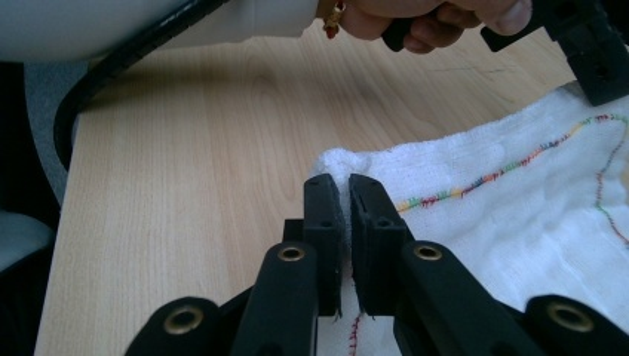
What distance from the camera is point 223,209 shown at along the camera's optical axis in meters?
0.19

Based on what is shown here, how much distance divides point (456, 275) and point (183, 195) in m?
0.17

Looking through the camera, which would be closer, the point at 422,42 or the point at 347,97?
the point at 422,42

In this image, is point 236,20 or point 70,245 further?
point 236,20

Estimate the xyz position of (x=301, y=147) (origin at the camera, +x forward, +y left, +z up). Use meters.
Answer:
(0.228, 0.008, 0.021)

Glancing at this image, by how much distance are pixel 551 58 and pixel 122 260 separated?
448mm

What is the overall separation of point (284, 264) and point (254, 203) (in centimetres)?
13.3

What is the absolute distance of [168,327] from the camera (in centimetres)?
5.4

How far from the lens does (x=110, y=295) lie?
154 mm

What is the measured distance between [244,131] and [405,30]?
0.13m

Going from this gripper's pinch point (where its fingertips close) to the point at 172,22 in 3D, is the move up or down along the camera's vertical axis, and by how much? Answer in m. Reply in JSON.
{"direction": "up", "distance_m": 0.098}

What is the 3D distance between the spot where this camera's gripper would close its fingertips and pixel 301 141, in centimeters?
12.5

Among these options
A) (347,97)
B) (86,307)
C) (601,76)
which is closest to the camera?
(86,307)

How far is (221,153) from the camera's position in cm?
21.5

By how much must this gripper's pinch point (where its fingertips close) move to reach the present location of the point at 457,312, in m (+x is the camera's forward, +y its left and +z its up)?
(-0.059, -0.015, -0.016)

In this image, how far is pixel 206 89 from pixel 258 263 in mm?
149

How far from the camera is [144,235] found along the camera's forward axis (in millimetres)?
174

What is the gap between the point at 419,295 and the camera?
0.06 m

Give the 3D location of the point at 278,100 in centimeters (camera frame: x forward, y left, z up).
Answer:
(25.5, 2.8, 6.1)

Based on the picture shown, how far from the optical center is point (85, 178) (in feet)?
0.62

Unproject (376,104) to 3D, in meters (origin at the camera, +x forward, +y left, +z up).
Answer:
(0.268, -0.052, 0.061)

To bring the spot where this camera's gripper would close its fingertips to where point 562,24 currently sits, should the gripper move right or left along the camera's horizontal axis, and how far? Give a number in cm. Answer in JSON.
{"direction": "right", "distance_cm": 12.0}

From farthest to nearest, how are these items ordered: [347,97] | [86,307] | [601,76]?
[347,97] → [601,76] → [86,307]

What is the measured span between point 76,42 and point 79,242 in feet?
0.38

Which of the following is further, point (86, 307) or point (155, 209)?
point (155, 209)

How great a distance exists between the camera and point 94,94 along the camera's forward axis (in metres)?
0.21

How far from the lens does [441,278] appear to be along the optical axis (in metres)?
0.06
